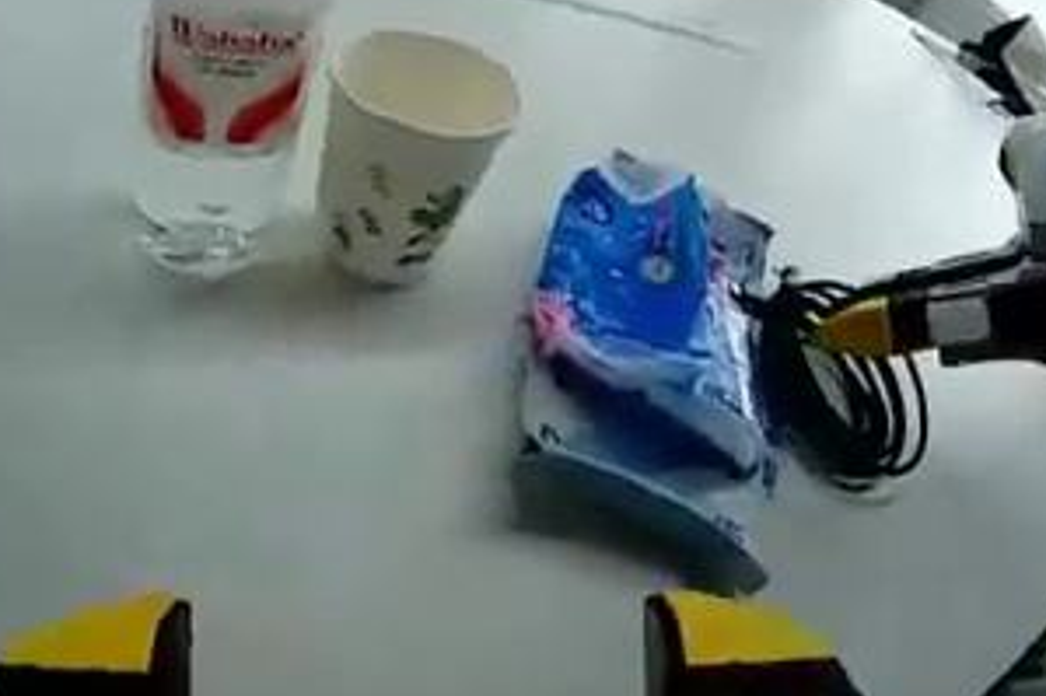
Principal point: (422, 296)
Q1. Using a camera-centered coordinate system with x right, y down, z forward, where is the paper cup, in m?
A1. (-0.002, -0.043, 0.233)

